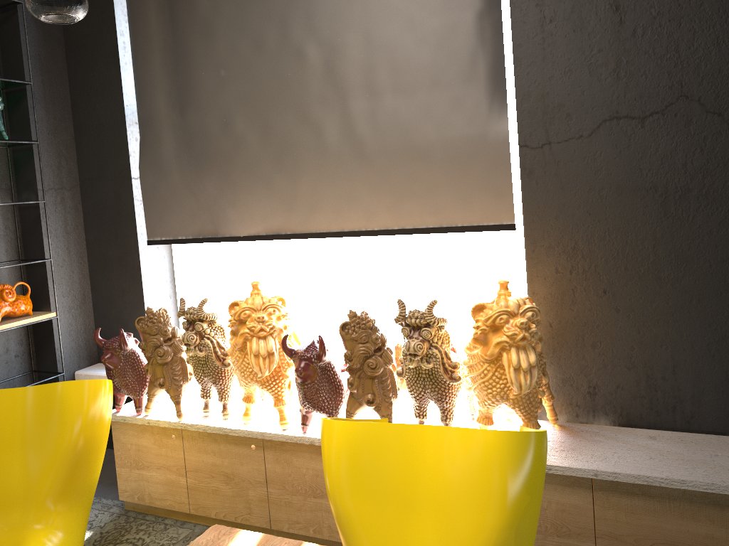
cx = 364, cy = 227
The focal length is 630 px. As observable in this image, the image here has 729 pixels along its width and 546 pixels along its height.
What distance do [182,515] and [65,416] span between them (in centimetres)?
97

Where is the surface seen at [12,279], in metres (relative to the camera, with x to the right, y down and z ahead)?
(-2.07, 0.30, 3.70)

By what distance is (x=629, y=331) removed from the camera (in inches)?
96.7

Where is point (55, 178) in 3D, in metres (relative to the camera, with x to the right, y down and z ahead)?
(-1.86, -0.29, 3.78)

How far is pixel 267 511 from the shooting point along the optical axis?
2785 millimetres

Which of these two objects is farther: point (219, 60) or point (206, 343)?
point (219, 60)

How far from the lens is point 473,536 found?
5.30ft

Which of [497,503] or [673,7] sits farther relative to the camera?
[673,7]

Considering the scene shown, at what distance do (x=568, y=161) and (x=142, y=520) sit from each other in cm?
260

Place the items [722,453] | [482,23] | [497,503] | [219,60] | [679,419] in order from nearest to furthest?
[497,503] < [722,453] < [679,419] < [482,23] < [219,60]

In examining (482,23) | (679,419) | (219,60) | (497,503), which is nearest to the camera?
(497,503)

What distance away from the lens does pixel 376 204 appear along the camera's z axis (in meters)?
3.10

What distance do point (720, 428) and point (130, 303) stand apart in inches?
124

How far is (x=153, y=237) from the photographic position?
3726 mm

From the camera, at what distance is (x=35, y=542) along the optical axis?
2.23m

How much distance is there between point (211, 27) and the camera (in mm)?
3386

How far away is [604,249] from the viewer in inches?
97.1

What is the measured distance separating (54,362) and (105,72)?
176cm

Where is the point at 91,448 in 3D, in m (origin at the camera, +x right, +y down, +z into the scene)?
(-1.06, 0.86, 2.44)

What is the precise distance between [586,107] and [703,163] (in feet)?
1.52

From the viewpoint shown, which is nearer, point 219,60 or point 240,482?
point 240,482

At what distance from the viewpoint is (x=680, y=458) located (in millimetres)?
2172

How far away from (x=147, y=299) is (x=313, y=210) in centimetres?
131
